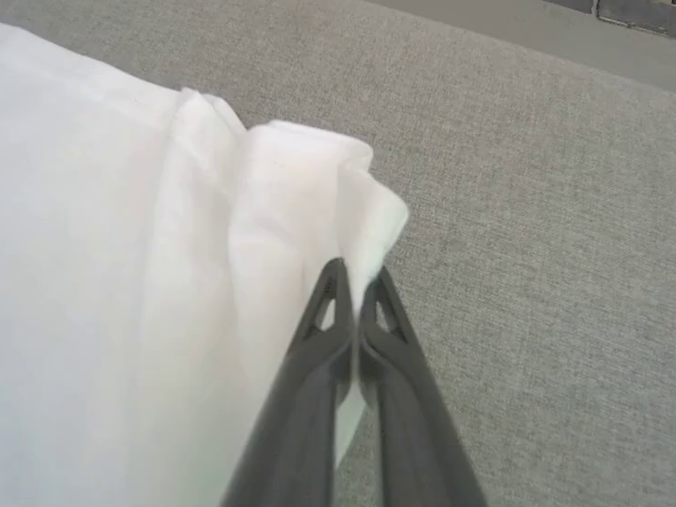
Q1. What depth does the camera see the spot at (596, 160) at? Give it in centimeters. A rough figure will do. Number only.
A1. 17

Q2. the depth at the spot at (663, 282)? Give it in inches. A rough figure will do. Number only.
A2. 6

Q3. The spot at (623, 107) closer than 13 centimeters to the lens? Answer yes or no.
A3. no

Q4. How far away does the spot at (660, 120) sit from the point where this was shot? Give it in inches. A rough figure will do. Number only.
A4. 7

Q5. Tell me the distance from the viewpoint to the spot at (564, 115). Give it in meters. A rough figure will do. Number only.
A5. 0.17

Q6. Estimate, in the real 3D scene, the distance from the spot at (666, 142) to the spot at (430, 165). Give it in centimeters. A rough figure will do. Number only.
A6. 9

